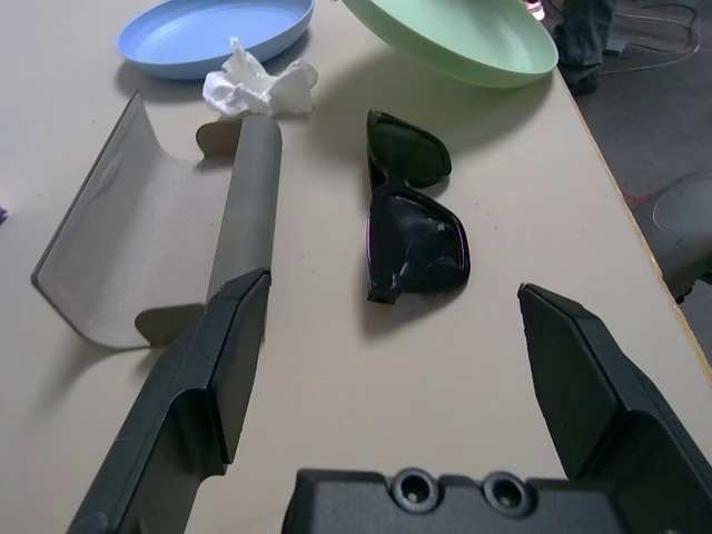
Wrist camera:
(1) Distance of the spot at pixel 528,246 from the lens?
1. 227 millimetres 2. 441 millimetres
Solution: 1
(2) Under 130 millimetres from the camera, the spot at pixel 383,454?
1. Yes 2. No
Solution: 2
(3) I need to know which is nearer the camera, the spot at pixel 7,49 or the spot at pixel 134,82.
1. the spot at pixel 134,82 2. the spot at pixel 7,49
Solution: 1
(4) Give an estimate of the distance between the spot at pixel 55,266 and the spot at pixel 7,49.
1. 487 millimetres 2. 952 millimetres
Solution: 1
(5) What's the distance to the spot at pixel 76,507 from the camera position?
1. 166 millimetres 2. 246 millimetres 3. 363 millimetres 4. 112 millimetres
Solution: 1
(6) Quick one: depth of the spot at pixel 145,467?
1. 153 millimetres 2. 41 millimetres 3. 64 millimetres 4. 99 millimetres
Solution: 3
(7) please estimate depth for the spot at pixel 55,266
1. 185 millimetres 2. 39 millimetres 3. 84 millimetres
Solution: 1
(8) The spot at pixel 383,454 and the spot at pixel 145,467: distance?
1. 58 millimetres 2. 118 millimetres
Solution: 2
